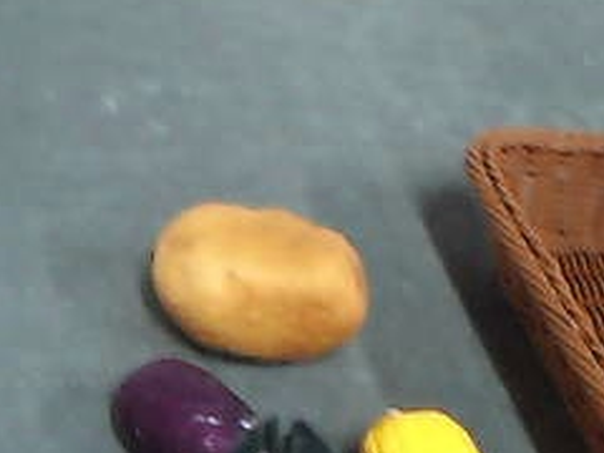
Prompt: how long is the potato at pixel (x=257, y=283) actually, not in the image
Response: 9.0 cm

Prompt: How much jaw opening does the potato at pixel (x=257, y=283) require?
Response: 6.1 cm

